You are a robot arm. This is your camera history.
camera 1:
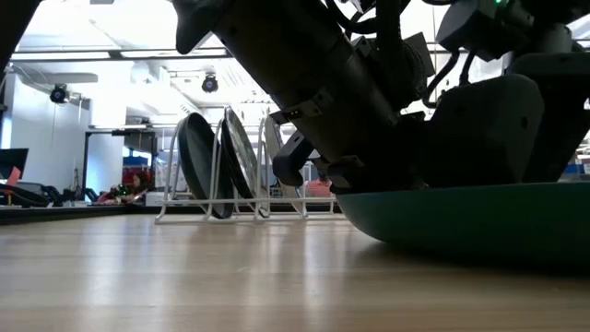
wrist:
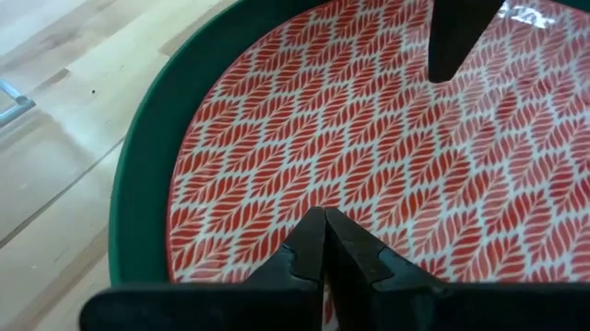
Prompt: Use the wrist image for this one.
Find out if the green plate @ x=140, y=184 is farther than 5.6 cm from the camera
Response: Yes

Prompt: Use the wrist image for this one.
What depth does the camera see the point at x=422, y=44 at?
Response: ~14.8 cm

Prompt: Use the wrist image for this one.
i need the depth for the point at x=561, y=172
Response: ~11.4 cm

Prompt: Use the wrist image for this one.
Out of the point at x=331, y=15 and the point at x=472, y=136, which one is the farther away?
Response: The point at x=331, y=15

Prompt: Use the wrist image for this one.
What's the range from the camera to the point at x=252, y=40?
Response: ~15.5 cm

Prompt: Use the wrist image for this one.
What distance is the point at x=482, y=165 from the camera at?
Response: ~11.9 cm

